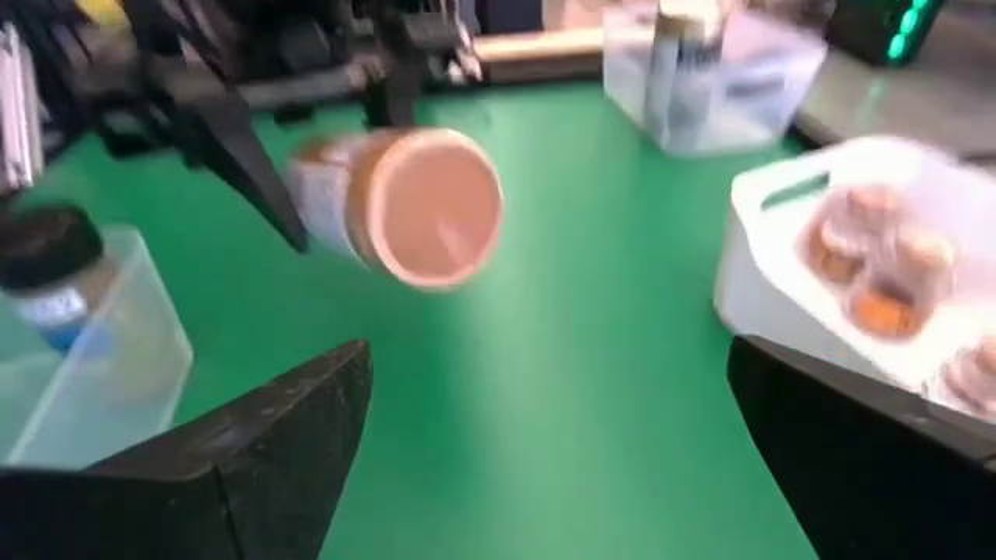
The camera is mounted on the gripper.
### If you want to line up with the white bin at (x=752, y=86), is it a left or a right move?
Right, that's it.

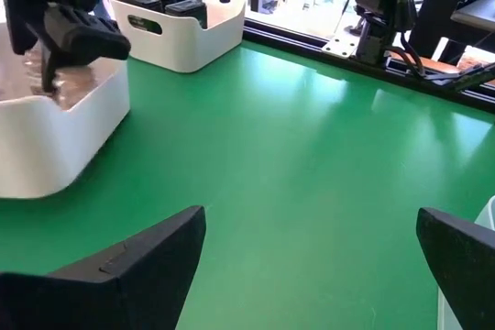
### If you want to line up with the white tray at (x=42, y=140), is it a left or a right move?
Left, that's it.

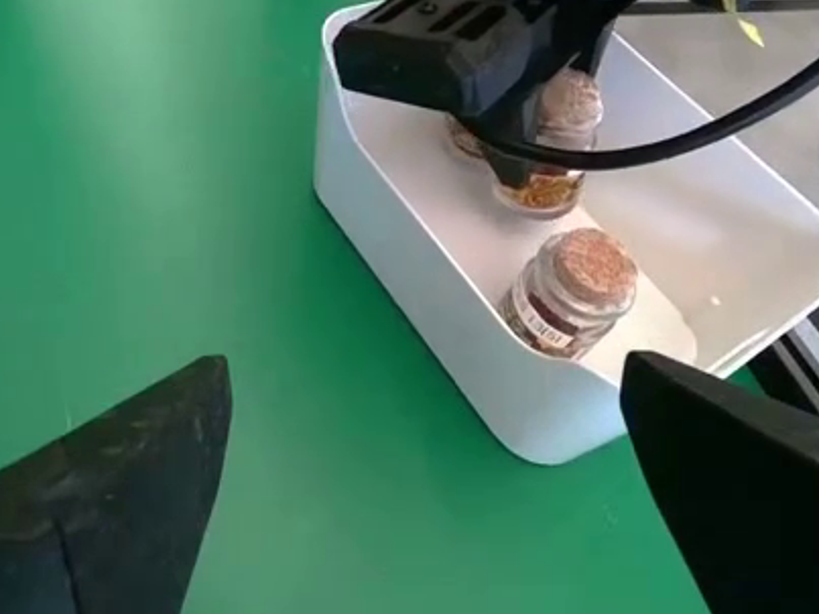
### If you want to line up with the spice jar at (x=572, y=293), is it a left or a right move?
Right, that's it.

